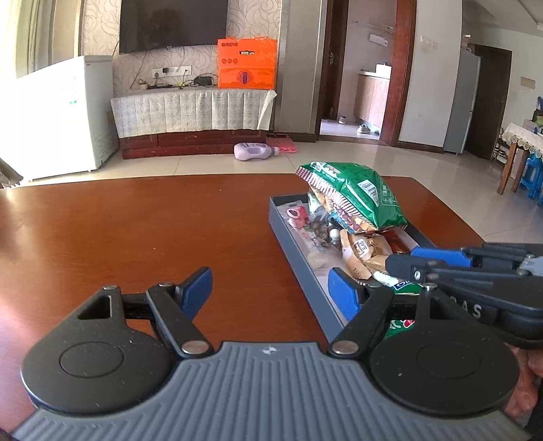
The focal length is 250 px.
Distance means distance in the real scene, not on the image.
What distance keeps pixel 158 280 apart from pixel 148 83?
2.253 metres

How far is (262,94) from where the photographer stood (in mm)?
1710

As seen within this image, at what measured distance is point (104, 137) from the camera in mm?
1677

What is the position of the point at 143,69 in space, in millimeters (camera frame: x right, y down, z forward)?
(-1143, -1264, 1797)

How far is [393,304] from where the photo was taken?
0.083m

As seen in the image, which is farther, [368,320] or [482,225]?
[482,225]

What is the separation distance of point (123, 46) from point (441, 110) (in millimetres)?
3571

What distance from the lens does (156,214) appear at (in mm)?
377

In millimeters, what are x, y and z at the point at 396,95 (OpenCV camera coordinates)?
(1404, -1297, 2384)

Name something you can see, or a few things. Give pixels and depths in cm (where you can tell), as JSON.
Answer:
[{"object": "purple bottle", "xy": [254, 151], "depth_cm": 181.5}, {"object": "white freezer", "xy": [61, 115]}, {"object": "large green bag", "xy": [356, 193], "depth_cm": 25.2}, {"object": "dark grey tray", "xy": [295, 237], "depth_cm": 30.0}, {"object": "brown table", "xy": [136, 231], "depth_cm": 33.6}, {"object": "orange box", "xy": [247, 64], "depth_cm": 159.2}]

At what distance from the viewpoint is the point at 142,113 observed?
5.394ft

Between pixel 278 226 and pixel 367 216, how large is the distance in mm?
123

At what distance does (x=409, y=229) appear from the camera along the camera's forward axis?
0.313 metres

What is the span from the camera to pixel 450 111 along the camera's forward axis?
2.516 m

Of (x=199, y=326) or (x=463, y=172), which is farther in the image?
(x=463, y=172)

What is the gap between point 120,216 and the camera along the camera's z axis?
365 millimetres

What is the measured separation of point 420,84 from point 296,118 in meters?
1.591

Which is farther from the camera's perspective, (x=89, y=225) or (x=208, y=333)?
(x=89, y=225)
